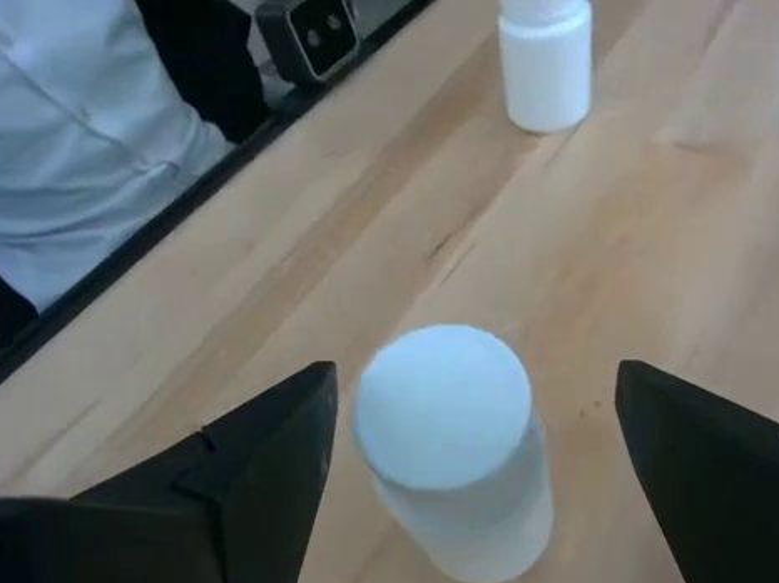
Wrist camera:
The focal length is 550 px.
When the white cap at x=443, y=403 is moved to the bottle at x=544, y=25, is the motion up or down in the image? up
Toward the white cap at x=443, y=403: does the bottle go closer to the camera or farther from the camera? closer
Can you confirm whether the white cap at x=443, y=403 is narrower than 3 in? Yes.
